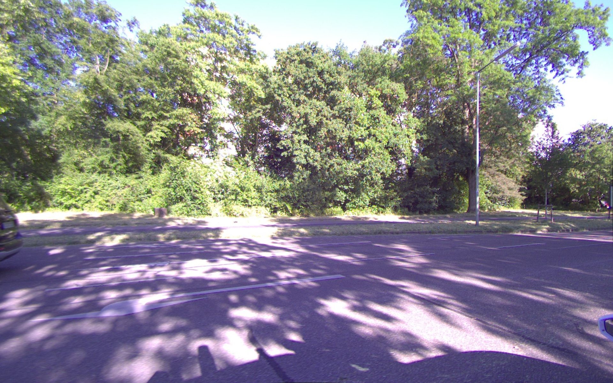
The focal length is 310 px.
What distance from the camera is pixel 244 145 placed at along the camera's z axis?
29.4 metres

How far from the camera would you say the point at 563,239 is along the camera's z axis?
12053 millimetres

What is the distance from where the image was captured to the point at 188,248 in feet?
29.2

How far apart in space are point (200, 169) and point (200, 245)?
12.0 metres

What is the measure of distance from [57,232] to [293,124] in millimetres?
13503

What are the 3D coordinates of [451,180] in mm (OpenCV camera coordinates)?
(15382, -1390, 33885)

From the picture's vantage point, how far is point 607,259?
24.9 ft

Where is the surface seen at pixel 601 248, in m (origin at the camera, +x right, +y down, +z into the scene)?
(8.91, 1.61, 9.56)

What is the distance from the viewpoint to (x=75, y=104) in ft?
67.7

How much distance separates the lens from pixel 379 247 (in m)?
9.67

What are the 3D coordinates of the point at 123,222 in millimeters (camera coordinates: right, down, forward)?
(-8600, 1281, 14577)

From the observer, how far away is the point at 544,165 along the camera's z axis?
779 inches

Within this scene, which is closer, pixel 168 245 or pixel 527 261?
pixel 527 261

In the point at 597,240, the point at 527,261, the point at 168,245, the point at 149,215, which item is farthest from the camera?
the point at 149,215

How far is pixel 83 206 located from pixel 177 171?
6.40 meters

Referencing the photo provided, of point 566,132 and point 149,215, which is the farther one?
point 566,132

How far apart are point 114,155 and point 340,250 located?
2121 centimetres

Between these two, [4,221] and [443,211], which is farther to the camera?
[443,211]

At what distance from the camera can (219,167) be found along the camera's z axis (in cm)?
2171

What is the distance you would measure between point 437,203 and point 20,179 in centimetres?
3071

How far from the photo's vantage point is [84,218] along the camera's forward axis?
577 inches

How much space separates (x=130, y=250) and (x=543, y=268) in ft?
32.9

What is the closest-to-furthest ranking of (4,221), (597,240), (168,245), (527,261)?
(4,221) → (527,261) → (168,245) → (597,240)
